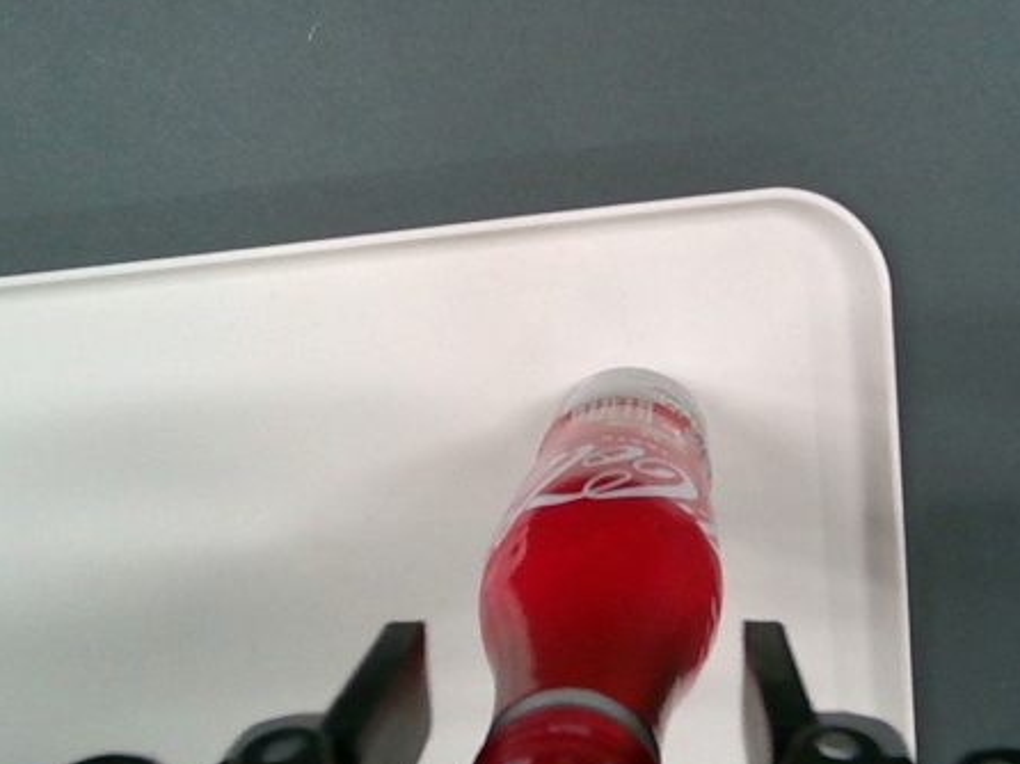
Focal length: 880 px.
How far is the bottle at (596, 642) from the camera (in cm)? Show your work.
Physical span ≈ 4.2 cm
Edge pixels: (483, 630), (706, 654)
Span in pixels = √((706 - 483)² + (654 - 630)²) = 224 px
Depth = focal length × physical span / span in pixels = 880 × 4.2 / 224 = 16.5 cm
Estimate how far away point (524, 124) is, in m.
0.279
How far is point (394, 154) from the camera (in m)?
0.282
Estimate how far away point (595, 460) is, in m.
0.200
